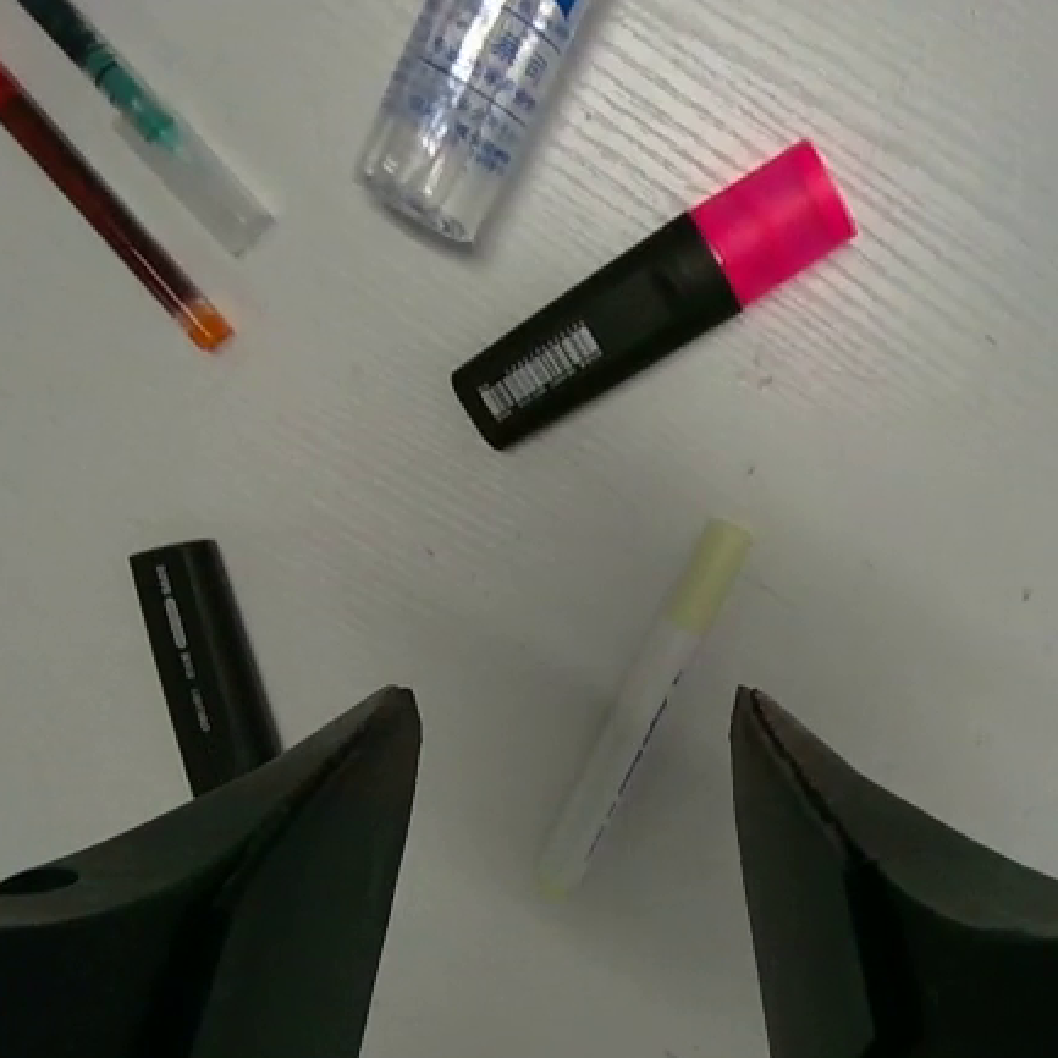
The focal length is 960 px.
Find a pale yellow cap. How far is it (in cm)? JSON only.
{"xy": [697, 599], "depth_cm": 26.6}
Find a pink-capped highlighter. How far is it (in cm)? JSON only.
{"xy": [778, 221], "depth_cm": 22.7}
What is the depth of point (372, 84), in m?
0.239
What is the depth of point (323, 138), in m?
0.243
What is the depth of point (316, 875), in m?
0.100
